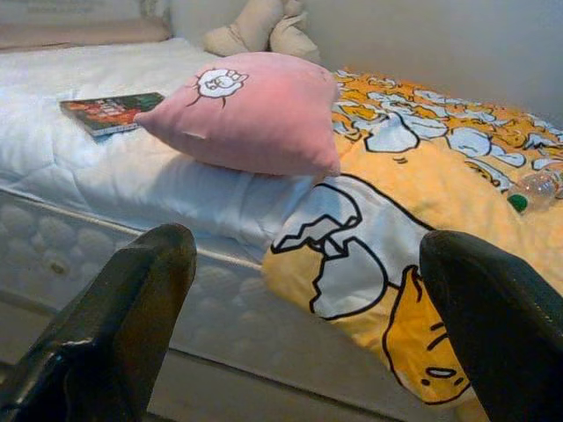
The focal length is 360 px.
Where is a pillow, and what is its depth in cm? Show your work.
Location: (252, 112)
Edge pixels: (141, 113), (331, 113)
Size in pixels = 331 - 141 = 190 px
Actual size ≈ 25.5 cm
Depth = focal length · actual size / size in pixels = 360 · 25.5 / 190 = 48.3 cm
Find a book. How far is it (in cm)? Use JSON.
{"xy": [104, 116], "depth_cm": 61.6}
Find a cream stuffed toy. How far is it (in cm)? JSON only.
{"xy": [274, 21], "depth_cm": 136.5}
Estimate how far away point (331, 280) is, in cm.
45.5
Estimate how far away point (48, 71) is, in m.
0.81
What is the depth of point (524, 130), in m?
1.02
